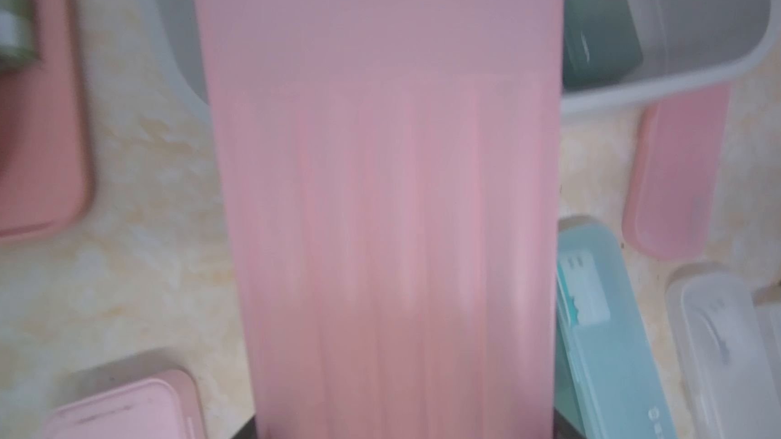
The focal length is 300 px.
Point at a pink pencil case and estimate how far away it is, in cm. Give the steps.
Position in the image: (385, 186)
Opposite edges: (227, 222), (556, 222)
Apparent span = 556 - 227 = 329 px
Actual span: about 6.6 cm
Depth = focal length * actual span / apparent span = 300 * 6.6 / 329 = 6.0 cm
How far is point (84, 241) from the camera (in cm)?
24.2
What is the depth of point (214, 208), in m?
0.255
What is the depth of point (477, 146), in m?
0.061
